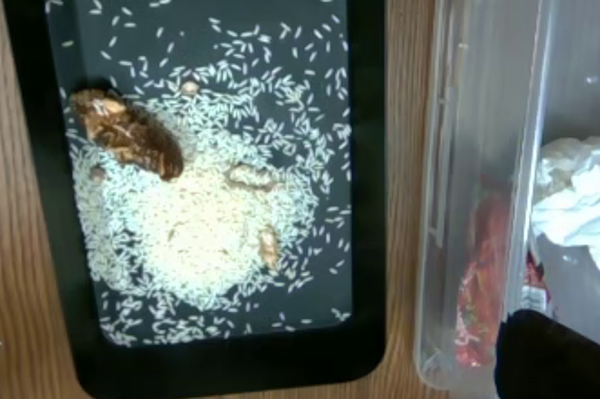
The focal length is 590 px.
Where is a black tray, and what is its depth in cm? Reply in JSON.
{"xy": [332, 350], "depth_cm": 39.4}
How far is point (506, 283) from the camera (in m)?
0.292
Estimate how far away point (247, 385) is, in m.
0.393
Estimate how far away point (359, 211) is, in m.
0.366
